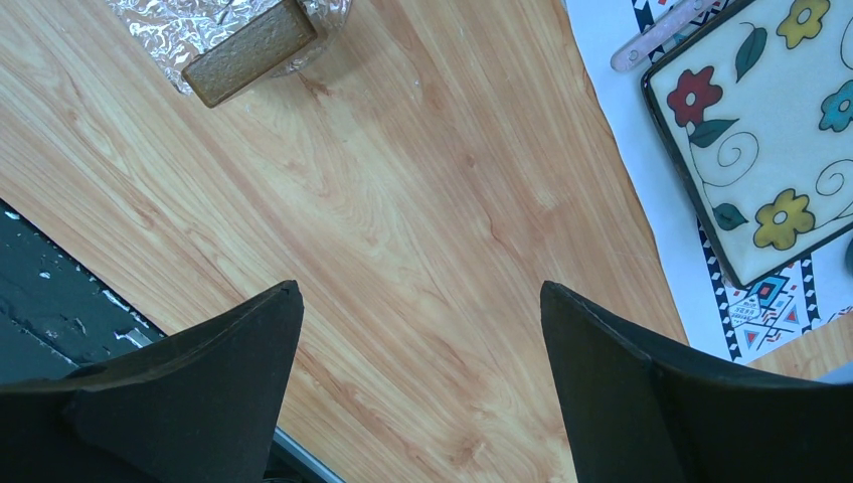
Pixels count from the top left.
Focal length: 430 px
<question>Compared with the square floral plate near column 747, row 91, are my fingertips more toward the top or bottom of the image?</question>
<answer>bottom</answer>
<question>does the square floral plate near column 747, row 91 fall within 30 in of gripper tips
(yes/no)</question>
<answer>yes</answer>
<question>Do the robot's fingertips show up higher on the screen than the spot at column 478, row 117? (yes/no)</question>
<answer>no</answer>
